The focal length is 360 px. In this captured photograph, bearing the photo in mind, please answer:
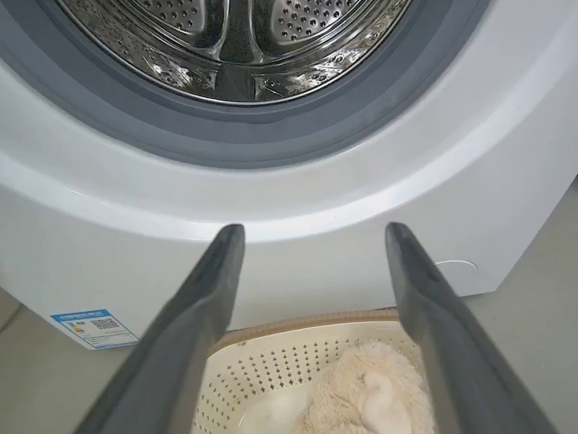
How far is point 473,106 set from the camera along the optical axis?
28.7 centimetres

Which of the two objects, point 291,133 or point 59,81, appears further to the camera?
point 291,133

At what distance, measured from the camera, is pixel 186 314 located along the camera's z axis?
0.080 meters

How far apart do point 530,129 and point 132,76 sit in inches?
13.92

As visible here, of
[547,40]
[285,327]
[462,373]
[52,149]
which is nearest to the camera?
[462,373]

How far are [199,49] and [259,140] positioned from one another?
38.7 centimetres

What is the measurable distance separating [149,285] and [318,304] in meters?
0.213

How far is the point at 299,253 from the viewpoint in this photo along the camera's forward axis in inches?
15.24

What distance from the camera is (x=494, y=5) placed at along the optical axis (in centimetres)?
22.8

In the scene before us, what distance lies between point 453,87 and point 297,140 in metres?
0.134

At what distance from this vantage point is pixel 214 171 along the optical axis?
1.058 ft

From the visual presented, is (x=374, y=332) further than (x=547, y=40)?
Yes

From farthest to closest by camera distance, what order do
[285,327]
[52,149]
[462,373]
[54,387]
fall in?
[54,387], [285,327], [52,149], [462,373]

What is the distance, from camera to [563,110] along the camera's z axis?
269 millimetres

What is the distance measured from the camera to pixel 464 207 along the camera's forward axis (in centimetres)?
35.3

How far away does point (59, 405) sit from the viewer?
0.520 meters

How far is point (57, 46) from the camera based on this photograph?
0.854 ft

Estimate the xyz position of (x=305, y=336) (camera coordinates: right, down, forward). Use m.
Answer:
(0.019, 0.135, 0.403)

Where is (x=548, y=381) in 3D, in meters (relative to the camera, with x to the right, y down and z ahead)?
(0.357, 0.228, 0.452)

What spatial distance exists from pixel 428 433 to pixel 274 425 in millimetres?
218

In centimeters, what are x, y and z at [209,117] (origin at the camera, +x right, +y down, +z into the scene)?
(-7.7, -9.6, 35.0)

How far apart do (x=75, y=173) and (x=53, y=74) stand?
0.090m

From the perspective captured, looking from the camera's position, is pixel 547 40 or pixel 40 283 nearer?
pixel 547 40
